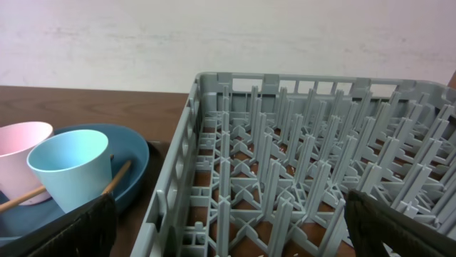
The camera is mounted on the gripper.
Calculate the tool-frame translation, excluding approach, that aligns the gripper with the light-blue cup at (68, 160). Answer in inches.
7.6 in left; 3.3 in down
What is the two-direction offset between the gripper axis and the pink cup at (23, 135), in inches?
10.3 in left; 2.3 in down
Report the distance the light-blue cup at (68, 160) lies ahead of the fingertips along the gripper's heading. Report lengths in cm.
approx. 16.6 cm
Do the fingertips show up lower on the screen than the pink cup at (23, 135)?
yes
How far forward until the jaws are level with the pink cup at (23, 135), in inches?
approx. 7.4 in
